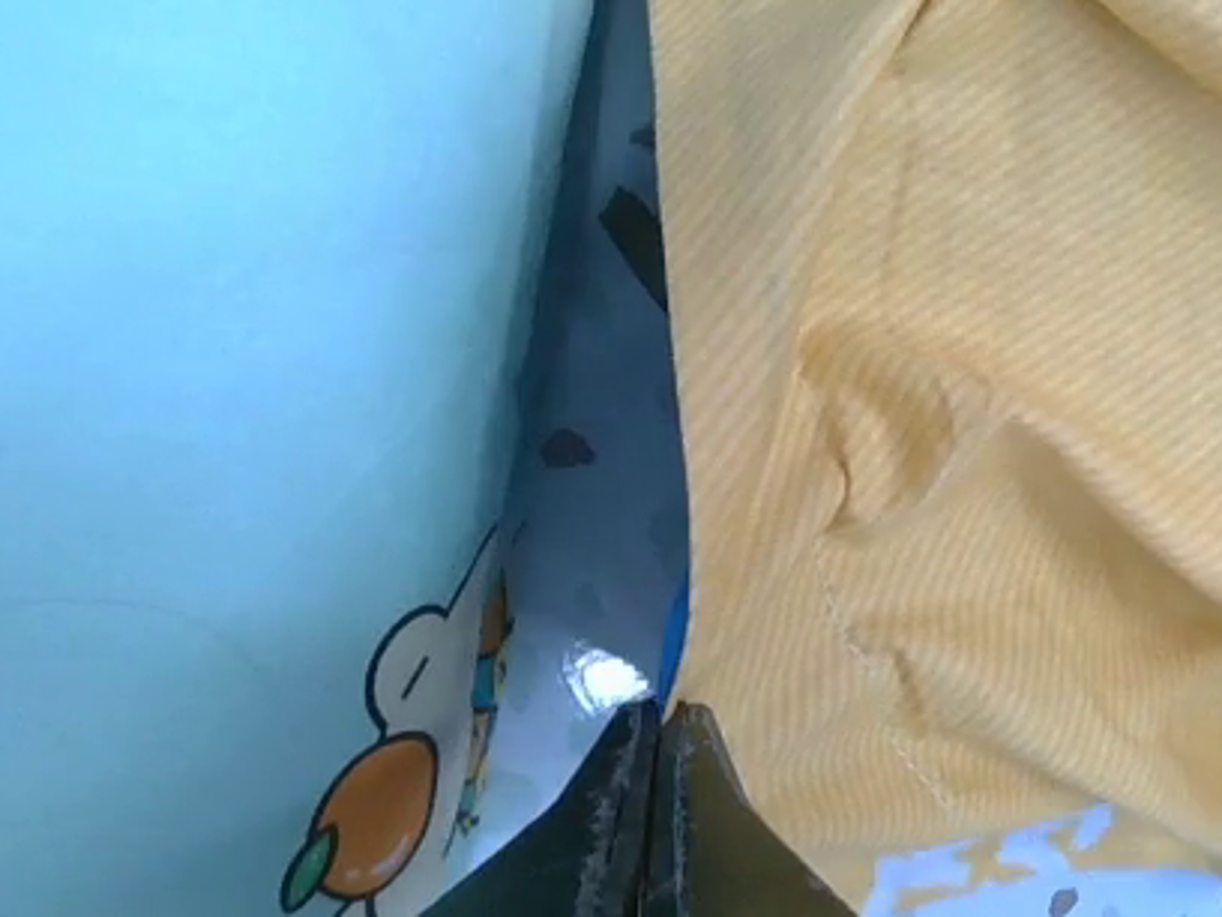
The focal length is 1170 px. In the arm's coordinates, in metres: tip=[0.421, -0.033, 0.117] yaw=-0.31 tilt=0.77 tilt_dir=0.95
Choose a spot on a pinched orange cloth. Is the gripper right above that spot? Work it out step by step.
Pinched orange cloth: at (1169, 172)
Going straight down, the gripper lands at: (546, 587)
Error right in the image ≈ 0.080 m
Error up in the image ≈ 0.074 m
Image right, in the arm's axes = (cos(yaw), sin(yaw)) = (cos(-0.31), sin(-0.31)) = (0.952, -0.305)
Image up, in the arm's axes = (-sin(yaw), cos(yaw)) = (0.305, 0.952)
Move = error right × image right + error up × image up = 0.080 × (0.952, -0.305) + 0.074 × (0.305, 0.952) = (0.099, 0.046) m
Goal = tip + move = (0.421, -0.033) + (0.099, 0.046) = (0.520, 0.013) m
Length of the move = √(0.099² + 0.046²) = 0.109 m
Lined up (within 0.02 m)? 0.109 ≥ 0.02, so no
